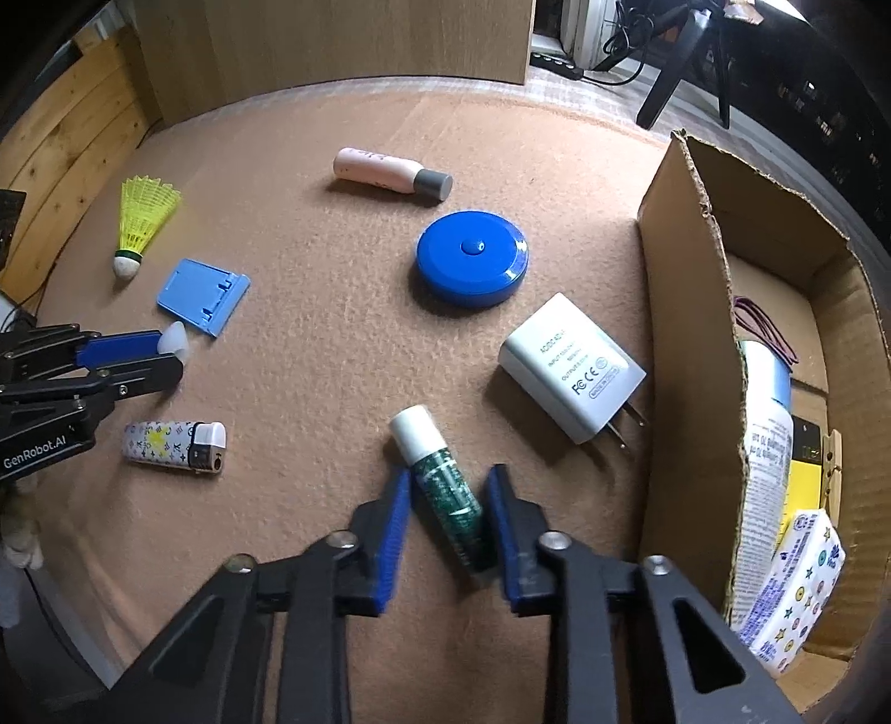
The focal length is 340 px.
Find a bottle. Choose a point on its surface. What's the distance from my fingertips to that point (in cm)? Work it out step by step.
Where the fingertips would meet: at (449, 481), depth ≈ 12.9 cm
Bottle: at (425, 451), depth ≈ 11.5 cm
Forward = object depth − fingertip depth = 11.5 − 12.9 = -1.4 cm
Right of the fingertips ≈ -0.9 cm
Down from the fingertips ≈ -1.5 cm
Straight-line distance = √(forward² + right² + down²) = √((-1.4)² + (-0.9)² + (-1.5)²) = 2.2 cm
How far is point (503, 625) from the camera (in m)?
0.11
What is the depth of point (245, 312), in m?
0.15
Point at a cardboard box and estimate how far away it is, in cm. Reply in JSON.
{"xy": [697, 194], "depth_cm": 8.8}
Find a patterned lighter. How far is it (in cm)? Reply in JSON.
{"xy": [196, 446], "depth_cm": 12.4}
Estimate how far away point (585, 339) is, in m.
0.12
